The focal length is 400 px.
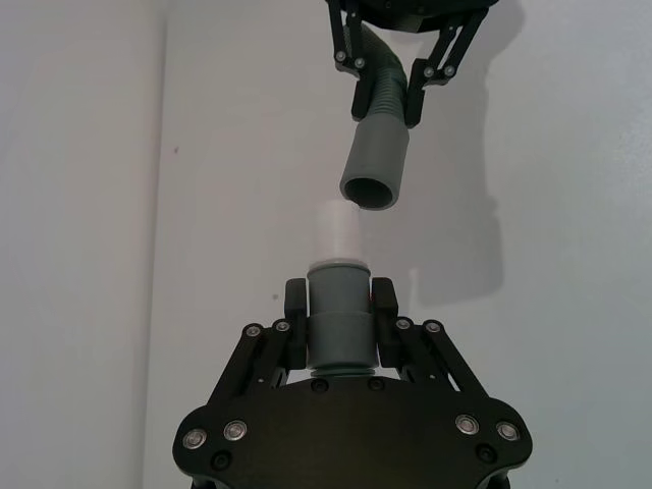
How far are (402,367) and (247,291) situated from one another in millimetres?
257

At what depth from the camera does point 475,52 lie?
278mm

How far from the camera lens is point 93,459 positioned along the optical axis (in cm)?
41.2

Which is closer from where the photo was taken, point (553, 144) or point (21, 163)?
point (553, 144)

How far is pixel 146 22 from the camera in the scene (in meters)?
0.529

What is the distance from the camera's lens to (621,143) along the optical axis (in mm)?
223

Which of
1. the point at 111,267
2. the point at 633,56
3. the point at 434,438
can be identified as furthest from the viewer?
the point at 111,267

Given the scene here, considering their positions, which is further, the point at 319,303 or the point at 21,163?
the point at 21,163

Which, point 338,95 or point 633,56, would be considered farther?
point 338,95

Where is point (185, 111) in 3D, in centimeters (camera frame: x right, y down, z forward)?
(-16.5, -16.0, 47.3)

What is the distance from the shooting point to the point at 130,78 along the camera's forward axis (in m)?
0.527

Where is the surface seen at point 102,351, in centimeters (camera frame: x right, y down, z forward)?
(-25.2, 11.9, 45.0)

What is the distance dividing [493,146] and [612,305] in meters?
0.120

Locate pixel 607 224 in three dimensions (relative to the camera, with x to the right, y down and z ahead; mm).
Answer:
(160, -12, 225)

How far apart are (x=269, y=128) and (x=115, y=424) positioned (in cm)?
36.0

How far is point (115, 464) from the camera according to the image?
42.1cm

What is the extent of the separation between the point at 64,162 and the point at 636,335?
55.2cm

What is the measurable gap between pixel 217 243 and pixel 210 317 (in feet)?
0.243

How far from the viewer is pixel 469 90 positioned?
0.914 ft

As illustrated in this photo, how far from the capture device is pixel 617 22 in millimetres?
227

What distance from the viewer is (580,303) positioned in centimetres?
23.5

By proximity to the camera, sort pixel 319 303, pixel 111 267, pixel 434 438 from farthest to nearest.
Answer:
1. pixel 111 267
2. pixel 319 303
3. pixel 434 438

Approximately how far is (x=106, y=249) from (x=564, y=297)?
1.584ft
